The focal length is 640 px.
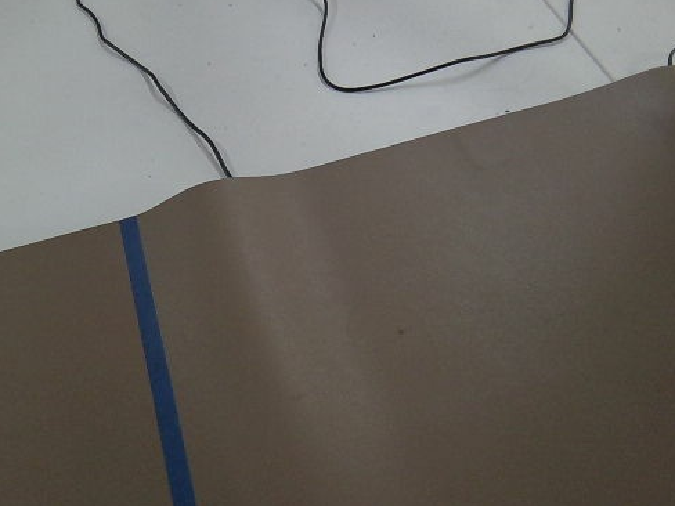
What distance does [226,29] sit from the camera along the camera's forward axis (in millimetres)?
611

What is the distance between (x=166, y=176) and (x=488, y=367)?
12.37 inches

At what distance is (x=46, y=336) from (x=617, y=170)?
0.324 m

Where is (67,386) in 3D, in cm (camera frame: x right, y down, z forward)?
(-13.1, 6.5, 30.4)

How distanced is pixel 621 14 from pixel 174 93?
1.379 ft

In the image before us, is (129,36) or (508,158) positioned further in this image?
(129,36)

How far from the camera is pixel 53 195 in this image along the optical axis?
0.502 m

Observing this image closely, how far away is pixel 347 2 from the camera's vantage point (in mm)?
631

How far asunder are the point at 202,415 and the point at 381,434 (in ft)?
0.272

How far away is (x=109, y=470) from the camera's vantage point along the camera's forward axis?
11.11 inches

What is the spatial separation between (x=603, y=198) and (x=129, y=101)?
0.397 m

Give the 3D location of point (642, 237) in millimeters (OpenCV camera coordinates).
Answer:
(161, -8, 349)

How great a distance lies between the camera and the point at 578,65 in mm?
580

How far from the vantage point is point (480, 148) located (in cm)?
38.5

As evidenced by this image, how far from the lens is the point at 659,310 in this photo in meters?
0.326

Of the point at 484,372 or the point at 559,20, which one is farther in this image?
the point at 559,20

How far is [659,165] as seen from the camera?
14.83 inches

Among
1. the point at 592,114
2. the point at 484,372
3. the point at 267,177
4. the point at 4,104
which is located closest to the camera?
the point at 484,372

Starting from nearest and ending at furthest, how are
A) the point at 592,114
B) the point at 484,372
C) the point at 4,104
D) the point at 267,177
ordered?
1. the point at 484,372
2. the point at 267,177
3. the point at 592,114
4. the point at 4,104

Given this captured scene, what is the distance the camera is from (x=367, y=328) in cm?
32.1

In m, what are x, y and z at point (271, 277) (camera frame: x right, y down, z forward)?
(-0.035, 0.013, 0.337)

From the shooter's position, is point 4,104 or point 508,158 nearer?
point 508,158

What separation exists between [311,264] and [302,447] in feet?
0.319
